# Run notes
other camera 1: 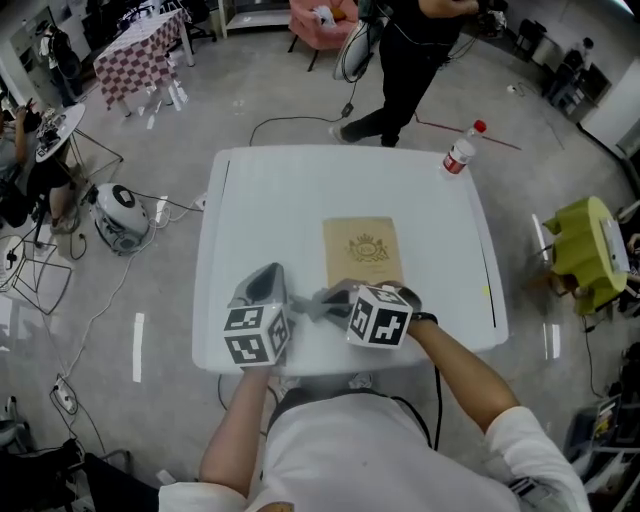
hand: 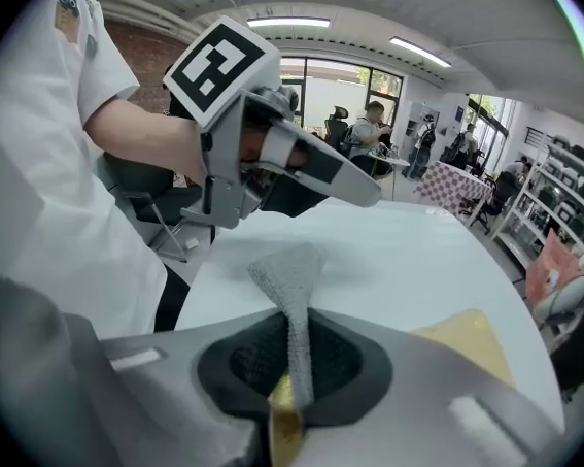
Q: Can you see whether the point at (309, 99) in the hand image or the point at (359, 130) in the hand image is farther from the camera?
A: The point at (309, 99) in the hand image
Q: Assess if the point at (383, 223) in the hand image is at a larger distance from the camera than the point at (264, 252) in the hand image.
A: Yes
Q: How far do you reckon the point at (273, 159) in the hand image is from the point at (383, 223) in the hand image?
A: Approx. 29.6 cm
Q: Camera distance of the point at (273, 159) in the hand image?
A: Approx. 10.3 cm
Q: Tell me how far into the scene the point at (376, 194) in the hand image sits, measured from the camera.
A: Approx. 11.6 cm
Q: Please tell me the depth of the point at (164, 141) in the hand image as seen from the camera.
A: Approx. 10.8 cm
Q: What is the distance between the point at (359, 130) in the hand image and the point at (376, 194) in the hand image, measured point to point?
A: Approx. 214.5 cm
